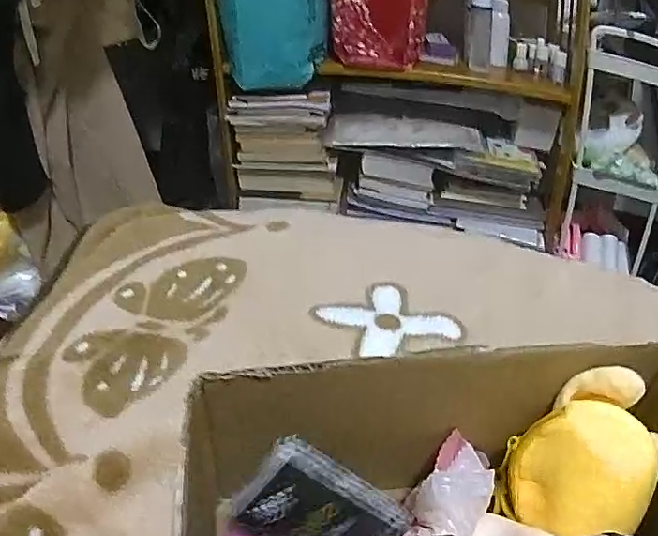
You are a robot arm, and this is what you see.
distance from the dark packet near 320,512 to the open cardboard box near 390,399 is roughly 6.2 cm
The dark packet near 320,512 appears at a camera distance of 21.4 cm.
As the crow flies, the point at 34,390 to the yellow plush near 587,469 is 37.3 cm.
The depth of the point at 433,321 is 44.3 cm.
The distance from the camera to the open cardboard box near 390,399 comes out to 25.5 cm.
